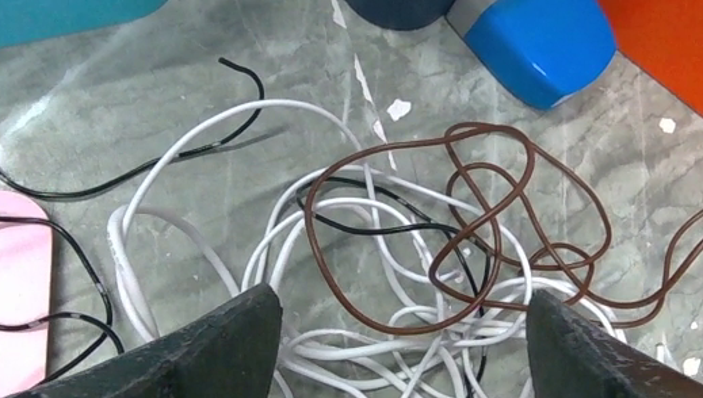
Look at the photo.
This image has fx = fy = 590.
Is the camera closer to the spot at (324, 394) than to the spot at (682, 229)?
Yes
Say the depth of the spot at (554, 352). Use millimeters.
109 millimetres
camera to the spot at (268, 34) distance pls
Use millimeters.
199 millimetres
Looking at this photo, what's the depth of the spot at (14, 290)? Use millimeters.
162 millimetres
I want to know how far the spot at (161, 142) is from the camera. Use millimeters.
183 millimetres
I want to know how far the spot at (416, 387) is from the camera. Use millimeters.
177 millimetres
